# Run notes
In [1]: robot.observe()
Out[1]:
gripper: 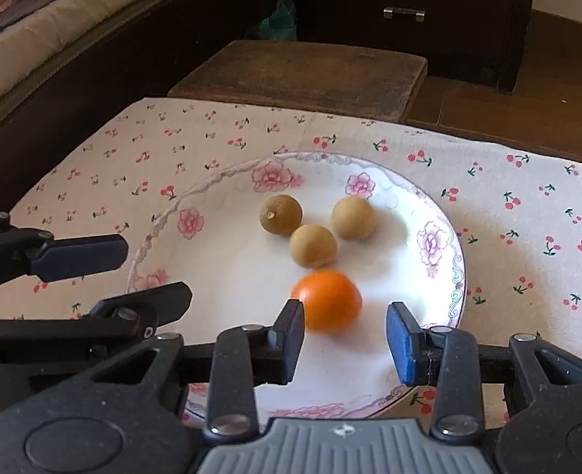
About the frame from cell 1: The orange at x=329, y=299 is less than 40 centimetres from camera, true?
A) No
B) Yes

B

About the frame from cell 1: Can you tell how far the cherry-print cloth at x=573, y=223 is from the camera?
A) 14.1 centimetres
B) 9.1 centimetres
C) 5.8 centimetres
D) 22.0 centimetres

D

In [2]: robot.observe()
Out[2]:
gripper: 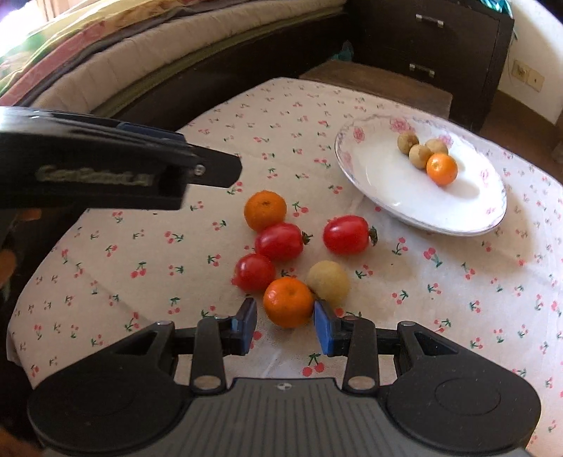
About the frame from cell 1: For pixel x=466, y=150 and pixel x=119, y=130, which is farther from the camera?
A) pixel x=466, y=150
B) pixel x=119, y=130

B

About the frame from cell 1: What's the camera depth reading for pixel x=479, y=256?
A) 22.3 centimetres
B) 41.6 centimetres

A

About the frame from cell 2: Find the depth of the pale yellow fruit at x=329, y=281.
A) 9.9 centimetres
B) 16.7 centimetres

B

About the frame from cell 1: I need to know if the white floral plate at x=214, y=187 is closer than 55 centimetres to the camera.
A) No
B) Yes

B

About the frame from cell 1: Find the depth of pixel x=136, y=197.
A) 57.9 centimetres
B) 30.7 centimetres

B

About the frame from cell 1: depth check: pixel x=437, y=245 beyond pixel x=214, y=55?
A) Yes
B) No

B

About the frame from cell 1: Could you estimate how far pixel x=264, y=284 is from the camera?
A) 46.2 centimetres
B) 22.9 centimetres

B

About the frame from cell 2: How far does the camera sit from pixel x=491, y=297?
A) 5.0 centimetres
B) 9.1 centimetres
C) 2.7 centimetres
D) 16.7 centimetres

D

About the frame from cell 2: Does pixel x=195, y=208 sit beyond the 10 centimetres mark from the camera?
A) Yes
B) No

A

